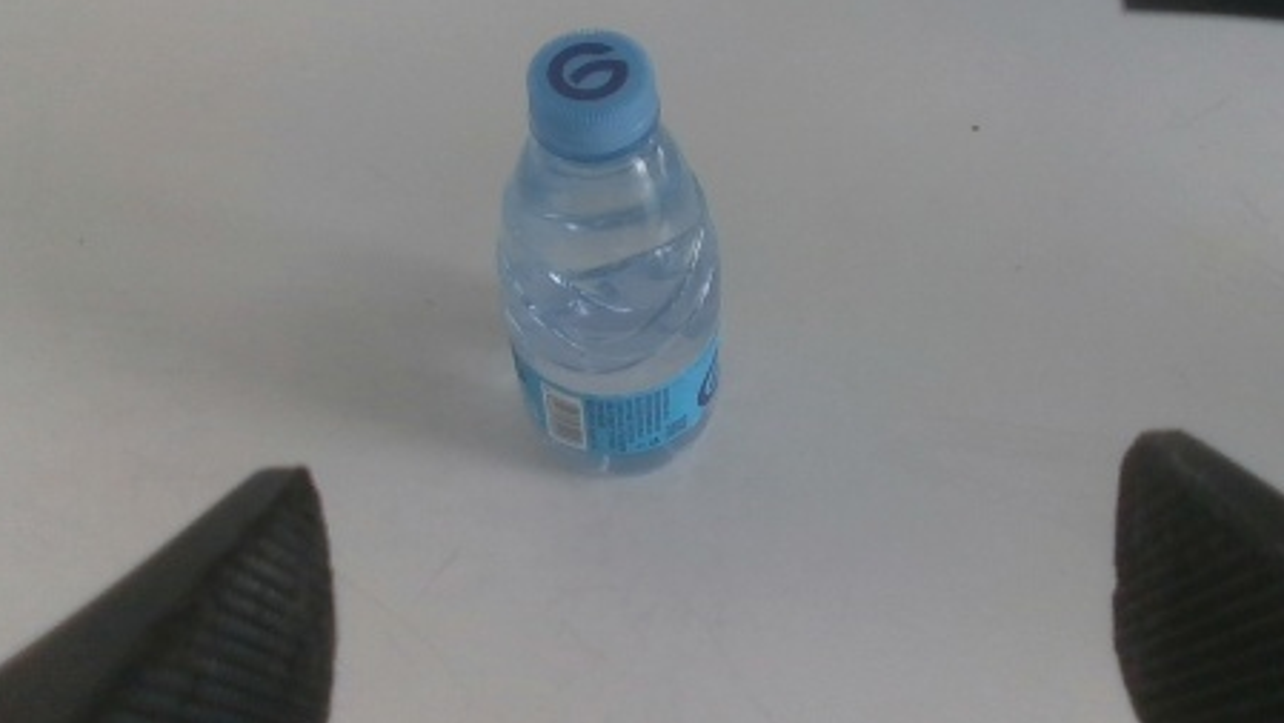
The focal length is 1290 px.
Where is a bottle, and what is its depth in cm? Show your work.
Location: (610, 270)
Edge pixels: (499, 247), (716, 247)
Apparent size = 716 - 499 = 217 px
True size ~ 6.2 cm
Distance = focal length * true size / apparent size = 1290 * 6.2 / 217 = 36.9 cm
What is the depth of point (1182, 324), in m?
0.459
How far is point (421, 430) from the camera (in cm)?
43.3
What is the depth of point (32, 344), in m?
0.454
